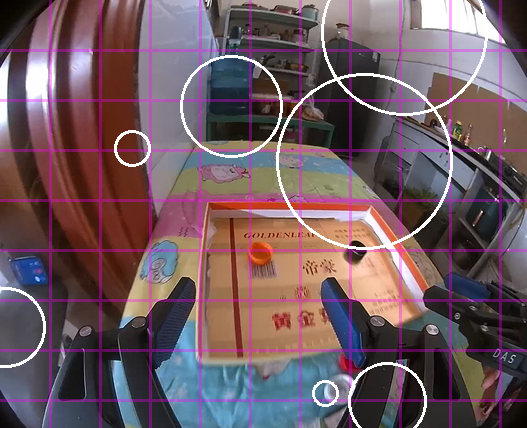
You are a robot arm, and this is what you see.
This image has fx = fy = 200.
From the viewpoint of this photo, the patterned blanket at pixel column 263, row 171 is 49 centimetres away.
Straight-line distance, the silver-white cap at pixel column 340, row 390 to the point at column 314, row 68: 256 centimetres.
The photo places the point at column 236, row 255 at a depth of 26 centimetres.
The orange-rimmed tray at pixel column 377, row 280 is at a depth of 25 centimetres.
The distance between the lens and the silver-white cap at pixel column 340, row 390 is 13 centimetres.
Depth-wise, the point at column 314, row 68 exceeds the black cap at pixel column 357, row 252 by 157 centimetres.
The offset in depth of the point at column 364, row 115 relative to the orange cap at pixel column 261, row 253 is 176 centimetres.
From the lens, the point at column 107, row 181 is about 18 centimetres away.
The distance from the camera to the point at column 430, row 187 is 126 centimetres.
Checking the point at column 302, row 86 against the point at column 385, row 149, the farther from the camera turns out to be the point at column 302, row 86.
